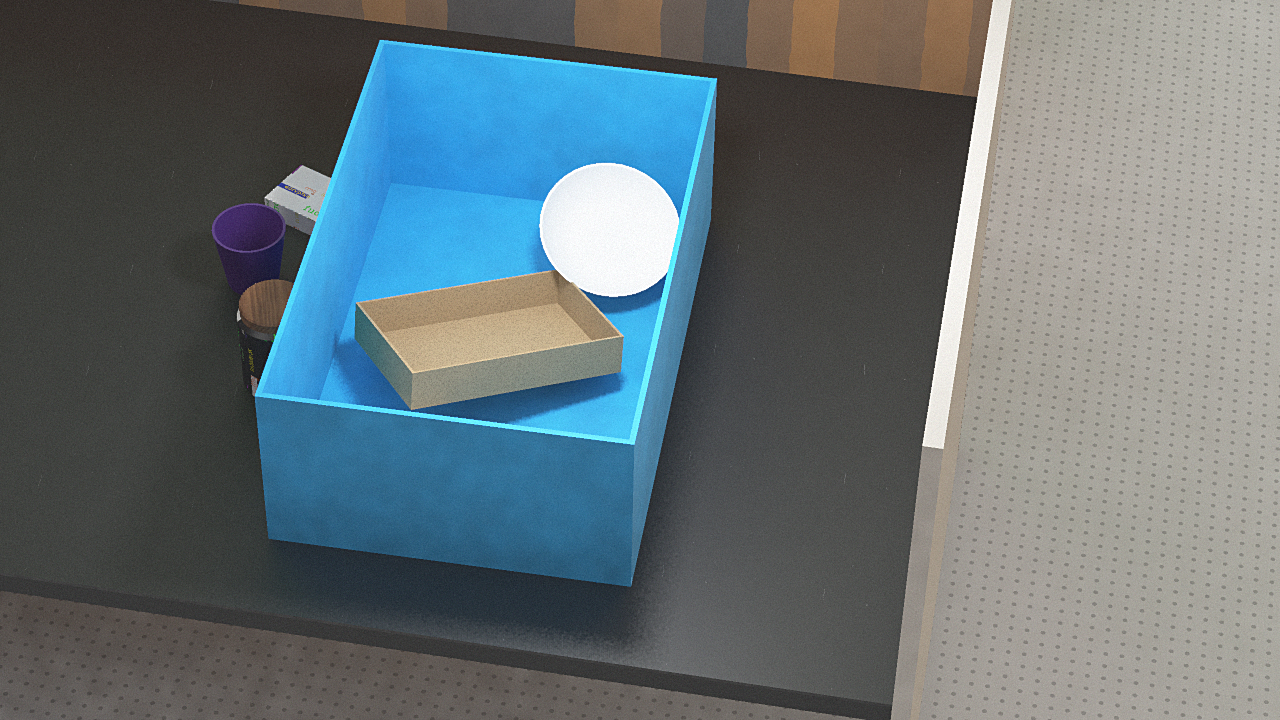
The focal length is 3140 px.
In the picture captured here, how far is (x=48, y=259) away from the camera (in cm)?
373.6

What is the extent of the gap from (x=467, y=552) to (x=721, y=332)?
0.463 meters

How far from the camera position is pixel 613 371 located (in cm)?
355.9

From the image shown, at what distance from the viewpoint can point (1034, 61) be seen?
5065 millimetres

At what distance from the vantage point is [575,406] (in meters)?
3.572

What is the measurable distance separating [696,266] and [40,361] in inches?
30.21

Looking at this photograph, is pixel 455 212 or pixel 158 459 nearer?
pixel 158 459

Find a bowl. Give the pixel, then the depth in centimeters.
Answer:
(609, 229), 370.8 centimeters

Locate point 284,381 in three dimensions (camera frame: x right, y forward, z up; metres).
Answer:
(-0.382, 3.376, -0.023)

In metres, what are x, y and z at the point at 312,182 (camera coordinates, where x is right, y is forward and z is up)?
(-0.396, 3.799, 0.214)

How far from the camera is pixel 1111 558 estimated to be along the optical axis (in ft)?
14.104

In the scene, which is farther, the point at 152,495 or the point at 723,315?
the point at 723,315

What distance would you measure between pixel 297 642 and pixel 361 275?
662 mm

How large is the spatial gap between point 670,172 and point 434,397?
0.475 metres

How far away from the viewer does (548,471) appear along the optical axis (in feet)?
10.753

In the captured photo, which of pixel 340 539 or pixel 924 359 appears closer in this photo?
pixel 340 539

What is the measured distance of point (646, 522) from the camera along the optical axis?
11.320 feet

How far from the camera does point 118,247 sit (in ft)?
12.313
